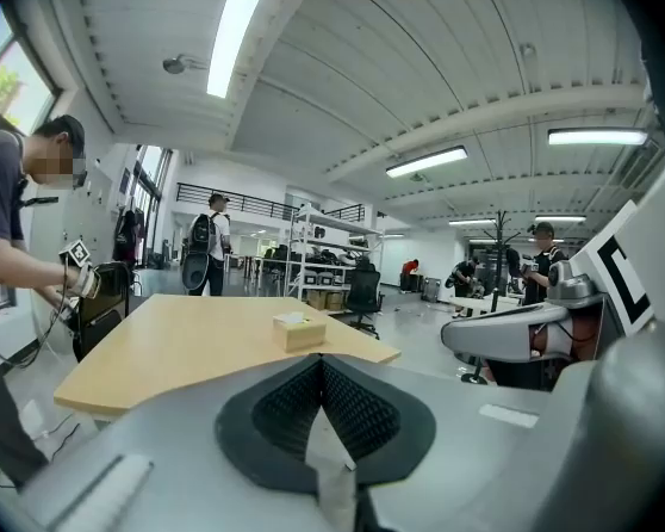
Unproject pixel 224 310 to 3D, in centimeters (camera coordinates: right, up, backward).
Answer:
(-55.5, -23.2, -82.2)

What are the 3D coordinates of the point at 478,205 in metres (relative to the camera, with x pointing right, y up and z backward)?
(3.609, 1.482, -3.696)

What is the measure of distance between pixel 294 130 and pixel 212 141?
4.074 ft

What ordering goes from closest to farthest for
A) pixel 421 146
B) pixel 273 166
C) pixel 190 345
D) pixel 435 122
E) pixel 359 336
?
pixel 190 345, pixel 359 336, pixel 435 122, pixel 421 146, pixel 273 166

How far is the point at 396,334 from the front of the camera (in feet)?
9.172

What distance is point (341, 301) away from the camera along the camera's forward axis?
319.2 cm

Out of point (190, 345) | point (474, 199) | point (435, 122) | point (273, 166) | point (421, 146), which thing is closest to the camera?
point (190, 345)

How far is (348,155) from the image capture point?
8.809 ft

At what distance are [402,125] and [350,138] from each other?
0.731 m

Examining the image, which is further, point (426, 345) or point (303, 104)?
point (426, 345)

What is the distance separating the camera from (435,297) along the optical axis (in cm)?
556.3

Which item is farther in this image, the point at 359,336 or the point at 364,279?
the point at 364,279

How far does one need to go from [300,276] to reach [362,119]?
90.17 inches

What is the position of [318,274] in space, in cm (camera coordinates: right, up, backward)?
(-23.6, -15.4, -308.6)

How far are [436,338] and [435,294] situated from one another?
3.322 metres

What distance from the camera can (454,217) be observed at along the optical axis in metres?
4.763

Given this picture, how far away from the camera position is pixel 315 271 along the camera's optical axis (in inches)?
126.11

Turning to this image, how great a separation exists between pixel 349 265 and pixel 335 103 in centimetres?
254.1

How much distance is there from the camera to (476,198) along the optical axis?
11.132 ft

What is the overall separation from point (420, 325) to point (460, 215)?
135.34 inches

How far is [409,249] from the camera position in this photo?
5742mm

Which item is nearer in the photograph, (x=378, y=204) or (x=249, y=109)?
(x=249, y=109)

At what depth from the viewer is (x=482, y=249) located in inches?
209.24
